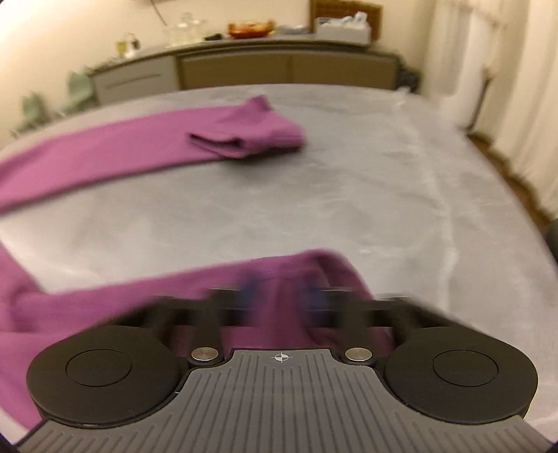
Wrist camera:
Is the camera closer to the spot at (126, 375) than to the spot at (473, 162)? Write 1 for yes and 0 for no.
1

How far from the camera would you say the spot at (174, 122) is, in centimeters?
32.9 centimeters

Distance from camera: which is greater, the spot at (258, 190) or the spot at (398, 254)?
the spot at (258, 190)

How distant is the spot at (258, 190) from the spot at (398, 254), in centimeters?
13.3 centimeters

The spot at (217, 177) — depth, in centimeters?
25.0 centimeters

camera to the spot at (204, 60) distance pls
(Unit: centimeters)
110.0 centimeters

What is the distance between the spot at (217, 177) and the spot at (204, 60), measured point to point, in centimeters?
121.2 centimeters

